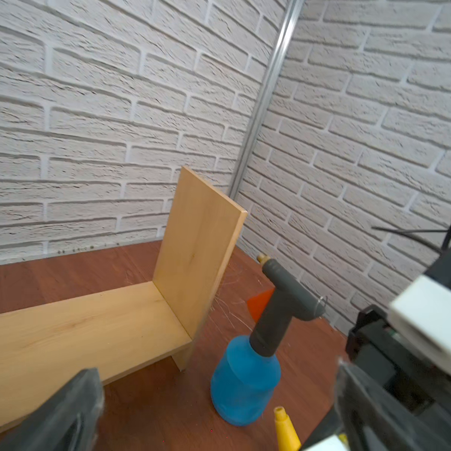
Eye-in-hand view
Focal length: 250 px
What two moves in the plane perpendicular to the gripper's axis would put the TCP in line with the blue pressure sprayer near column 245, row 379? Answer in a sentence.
The alignment correction needed for the blue pressure sprayer near column 245, row 379 in the end effector's frame is 3.7 cm to the right and 25.2 cm down.
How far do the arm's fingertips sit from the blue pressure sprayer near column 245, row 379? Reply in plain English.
About 30.7 cm from the blue pressure sprayer near column 245, row 379.
